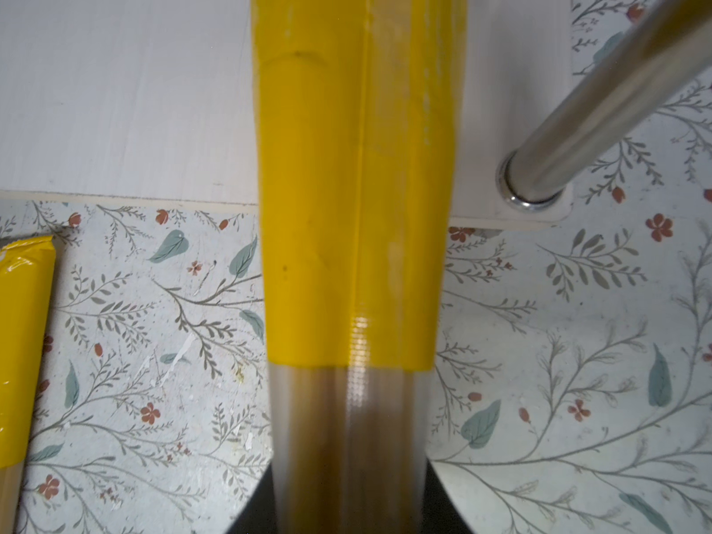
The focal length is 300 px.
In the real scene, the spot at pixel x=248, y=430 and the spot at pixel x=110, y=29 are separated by 10 in, point to point.
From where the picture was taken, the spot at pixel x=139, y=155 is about 7 in away.
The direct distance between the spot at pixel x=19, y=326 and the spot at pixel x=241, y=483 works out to 7 in.
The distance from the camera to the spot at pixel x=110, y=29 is 7 in.
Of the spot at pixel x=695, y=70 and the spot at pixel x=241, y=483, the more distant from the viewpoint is the spot at pixel x=241, y=483.
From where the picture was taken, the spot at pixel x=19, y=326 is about 8 in away.
